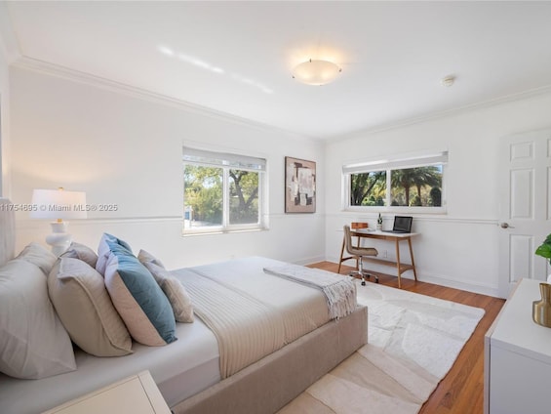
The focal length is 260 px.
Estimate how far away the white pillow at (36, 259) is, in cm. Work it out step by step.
Edges: (22, 249), (53, 265)
Actual span: about 19.8 cm
Apparent span = sqrt((53 - 22)^2 + (265 - 249)^2) = 35 px
Distance = focal length * actual span / apparent span = 260 * 19.8 / 35 = 147.1 cm
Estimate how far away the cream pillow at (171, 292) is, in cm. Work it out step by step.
Edges: (153, 263), (188, 323)
Actual span: about 37.9 cm
Apparent span = sqrt((188 - 153)^2 + (323 - 263)^2) = 69 px
Distance = focal length * actual span / apparent span = 260 * 37.9 / 69 = 142.8 cm
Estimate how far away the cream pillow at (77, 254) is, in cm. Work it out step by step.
Edges: (61, 254), (95, 265)
Actual span: about 22.1 cm
Apparent span = sqrt((95 - 61)^2 + (265 - 254)^2) = 36 px
Distance = focal length * actual span / apparent span = 260 * 22.1 / 36 = 159.6 cm
